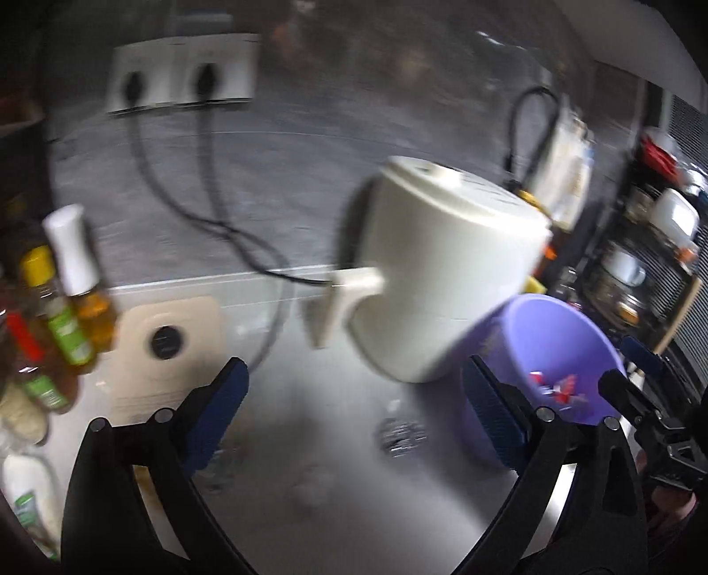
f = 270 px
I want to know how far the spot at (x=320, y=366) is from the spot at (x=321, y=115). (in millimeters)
333 mm

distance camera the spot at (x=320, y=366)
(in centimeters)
35.7 cm

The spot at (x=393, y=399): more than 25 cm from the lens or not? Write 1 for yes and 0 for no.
1

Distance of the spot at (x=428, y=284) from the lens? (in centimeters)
26.4 cm

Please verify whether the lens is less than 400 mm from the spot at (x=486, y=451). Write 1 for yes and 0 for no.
1

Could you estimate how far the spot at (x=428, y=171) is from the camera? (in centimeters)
26.1 cm

